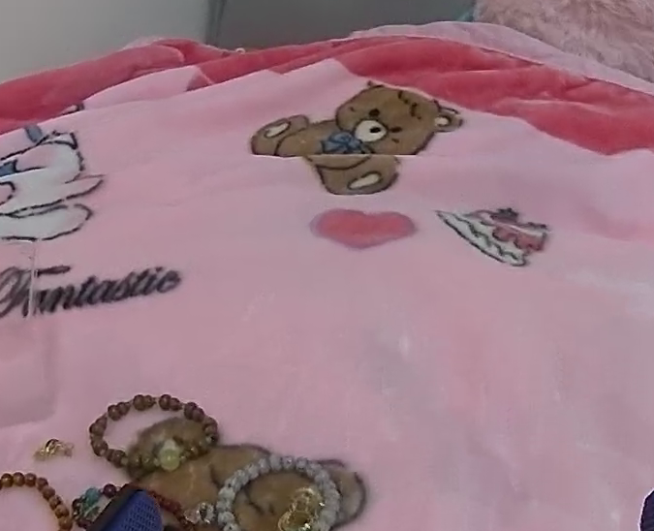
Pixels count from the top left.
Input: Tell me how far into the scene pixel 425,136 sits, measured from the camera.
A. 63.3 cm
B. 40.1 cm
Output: A
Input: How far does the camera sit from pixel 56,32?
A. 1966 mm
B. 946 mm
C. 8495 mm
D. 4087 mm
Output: B
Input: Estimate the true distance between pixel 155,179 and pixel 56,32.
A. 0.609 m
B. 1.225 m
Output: A
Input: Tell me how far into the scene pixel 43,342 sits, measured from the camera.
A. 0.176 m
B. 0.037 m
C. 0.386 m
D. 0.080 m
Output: C
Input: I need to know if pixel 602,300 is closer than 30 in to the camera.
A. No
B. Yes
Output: B
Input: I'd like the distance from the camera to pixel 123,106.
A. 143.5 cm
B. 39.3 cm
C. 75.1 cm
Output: C
